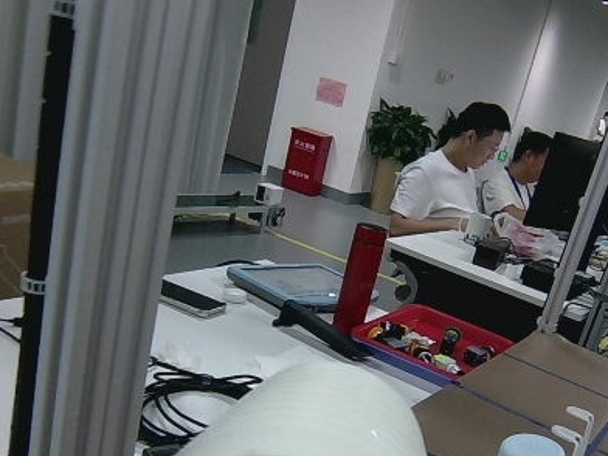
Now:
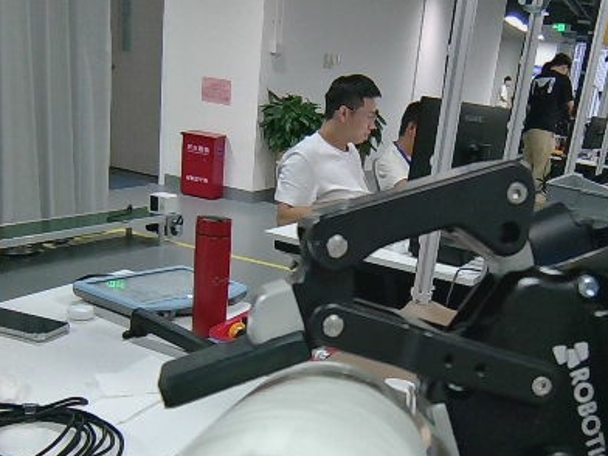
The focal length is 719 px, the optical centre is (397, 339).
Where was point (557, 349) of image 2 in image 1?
moved
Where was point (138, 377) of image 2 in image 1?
[292, 364]
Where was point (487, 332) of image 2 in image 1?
moved
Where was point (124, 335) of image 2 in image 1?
[274, 323]
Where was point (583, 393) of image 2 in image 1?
out of view
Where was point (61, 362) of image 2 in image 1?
[223, 339]
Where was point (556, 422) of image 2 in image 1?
moved
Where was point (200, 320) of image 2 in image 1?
[344, 319]
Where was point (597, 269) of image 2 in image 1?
moved
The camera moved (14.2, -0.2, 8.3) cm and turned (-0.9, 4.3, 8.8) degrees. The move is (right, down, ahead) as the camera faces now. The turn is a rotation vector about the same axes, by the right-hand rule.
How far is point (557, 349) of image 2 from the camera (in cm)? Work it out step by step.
Same point in image 1: it moved, so can't triangulate
Depth by eye ≈ 19.4 cm
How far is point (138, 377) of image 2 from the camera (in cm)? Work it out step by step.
Same point in image 1: (292, 364)
Lens distortion: small
Corrected for the turn = (292, 364) rotated by (0.9, -4.3, -8.8) degrees = (241, 373)
Disparity in x = 241 - 138 = 103 px
Pixels from centre = 241 - 397 = -156 px
Depth = (focal length * move right - pixels from centre * move ahead) / disparity = (719 * 14.2 - (-156) * 8.3) / 103 = (10209.8 - (-1294.8)) / 103 = 11504.6 / 103 = 111.7 cm
